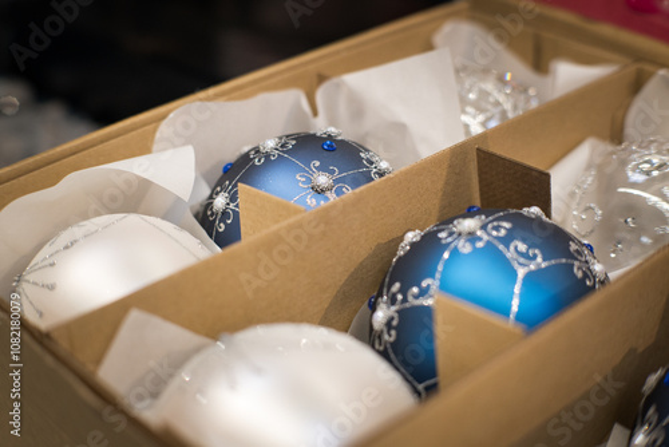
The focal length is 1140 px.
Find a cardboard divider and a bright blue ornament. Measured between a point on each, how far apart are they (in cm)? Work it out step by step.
Cardboard divider: pixel (467, 337), depth ≈ 38.9 cm
Bright blue ornament: pixel (479, 277), depth ≈ 40.6 cm
Offset across the image ≈ 2.1 cm
Depth offset = 40.6 − 38.9 = 1.7 cm
Straight-line distance = √(offset across the image² + depth offset²) = √(2.1² + 1.7²) = 2.7 cm
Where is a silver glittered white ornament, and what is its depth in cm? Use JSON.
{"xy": [102, 265], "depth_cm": 41.5}
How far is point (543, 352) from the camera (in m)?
0.38
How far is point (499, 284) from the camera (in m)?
0.40
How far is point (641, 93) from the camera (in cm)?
57.8
